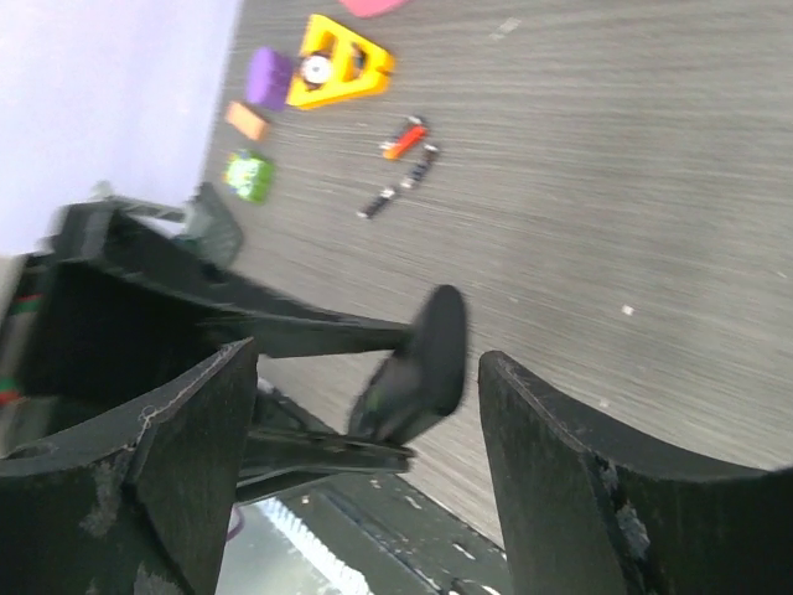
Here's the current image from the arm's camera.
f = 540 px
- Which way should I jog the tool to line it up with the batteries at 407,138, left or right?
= right
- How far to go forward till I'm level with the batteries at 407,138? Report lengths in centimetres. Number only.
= 32.5
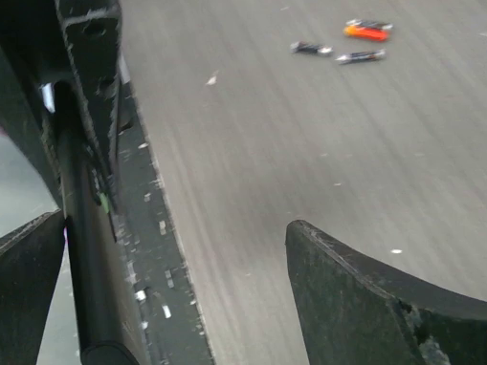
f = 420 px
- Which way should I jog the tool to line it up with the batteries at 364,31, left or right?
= right
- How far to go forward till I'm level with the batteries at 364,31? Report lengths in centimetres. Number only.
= 32.5
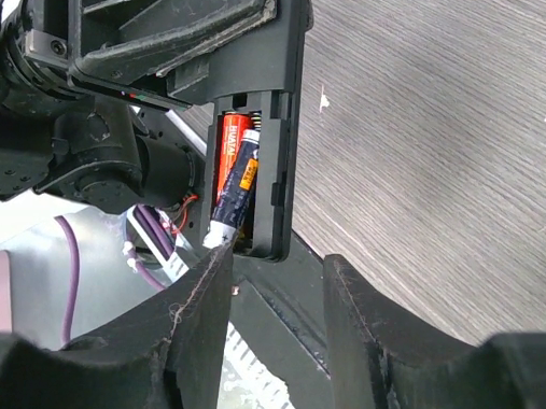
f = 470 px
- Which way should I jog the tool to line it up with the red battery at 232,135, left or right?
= left
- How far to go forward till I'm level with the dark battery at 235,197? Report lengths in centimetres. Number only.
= 2.0
